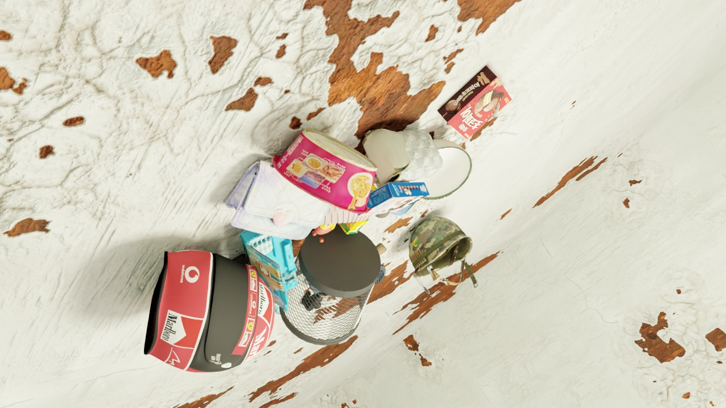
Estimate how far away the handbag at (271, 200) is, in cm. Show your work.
Edge pixels: (244, 173), (318, 226)
True span ≈ 16.1 cm
Apparent span = √((318 − 244)² + (226 − 173)²) = 91 px
Focal length ≈ 520 px
Depth = focal length × true span / apparent span = 520 × 16.1 / 91 = 92.0 cm
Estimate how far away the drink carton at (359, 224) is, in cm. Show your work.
Edge pixels: (377, 186), (341, 228)
True span ≈ 12.6 cm
Apparent span = √((377 − 341)² + (228 − 186)²) = 55 px
Depth = focal length × true span / apparent span = 520 × 12.6 / 55 = 119.1 cm
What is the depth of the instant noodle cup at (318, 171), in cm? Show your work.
Edge pixels: (272, 157), (366, 204)
True span ≈ 17.4 cm
Apparent span = √((366 − 272)² + (204 − 157)²) = 105 px
Depth = focal length × true span / apparent span = 520 × 17.4 / 105 = 86.2 cm
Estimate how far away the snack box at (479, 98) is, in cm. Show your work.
Edge pixels: (451, 126), (500, 80)
True span ≈ 14.6 cm
Apparent span = √((500 − 451)² + (126 − 80)²) = 67 px
Depth = focal length × true span / apparent span = 520 × 14.6 / 67 = 113.3 cm
